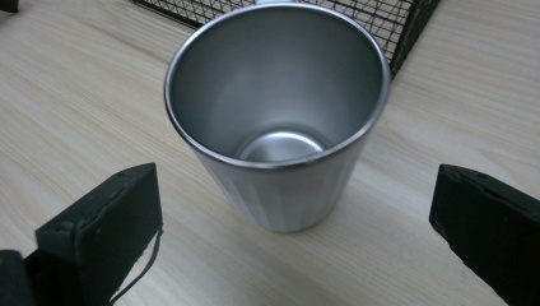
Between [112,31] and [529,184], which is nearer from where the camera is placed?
[529,184]

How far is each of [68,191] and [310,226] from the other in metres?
0.180

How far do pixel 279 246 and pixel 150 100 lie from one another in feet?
0.551

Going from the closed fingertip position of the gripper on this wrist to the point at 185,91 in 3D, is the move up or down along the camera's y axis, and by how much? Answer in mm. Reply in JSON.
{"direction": "up", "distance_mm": 35}

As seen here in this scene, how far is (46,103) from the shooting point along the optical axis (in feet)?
0.828

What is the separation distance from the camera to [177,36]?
0.282m

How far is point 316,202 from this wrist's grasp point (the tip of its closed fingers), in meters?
0.034

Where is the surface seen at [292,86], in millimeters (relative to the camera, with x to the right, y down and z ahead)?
(14, -40, 167)

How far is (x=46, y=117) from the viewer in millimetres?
244

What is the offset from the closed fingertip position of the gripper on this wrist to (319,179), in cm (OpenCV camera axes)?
(1.1, 0.4, 0.1)

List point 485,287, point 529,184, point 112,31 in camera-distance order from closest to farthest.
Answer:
point 485,287 < point 529,184 < point 112,31

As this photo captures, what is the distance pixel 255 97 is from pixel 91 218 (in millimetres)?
127

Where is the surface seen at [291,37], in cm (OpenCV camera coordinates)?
(1.1, -6.0, 14.3)

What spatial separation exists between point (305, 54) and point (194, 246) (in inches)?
5.33

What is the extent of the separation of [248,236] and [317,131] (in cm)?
8.2

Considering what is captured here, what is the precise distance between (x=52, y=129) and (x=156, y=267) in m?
0.161

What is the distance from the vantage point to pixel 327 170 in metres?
0.110

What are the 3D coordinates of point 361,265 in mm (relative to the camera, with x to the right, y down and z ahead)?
(55, 68, 165)

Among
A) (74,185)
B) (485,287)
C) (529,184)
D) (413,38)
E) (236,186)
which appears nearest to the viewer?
(236,186)

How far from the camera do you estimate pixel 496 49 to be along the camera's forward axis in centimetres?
23.8

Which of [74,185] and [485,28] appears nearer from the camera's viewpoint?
[74,185]

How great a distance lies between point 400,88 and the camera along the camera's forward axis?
226mm

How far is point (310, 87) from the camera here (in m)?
0.163

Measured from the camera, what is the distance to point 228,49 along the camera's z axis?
142 millimetres

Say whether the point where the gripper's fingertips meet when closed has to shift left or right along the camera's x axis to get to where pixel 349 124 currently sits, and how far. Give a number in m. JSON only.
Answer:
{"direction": "right", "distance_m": 0.036}

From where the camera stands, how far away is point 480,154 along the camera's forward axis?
0.192 metres

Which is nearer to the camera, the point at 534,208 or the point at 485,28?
the point at 534,208
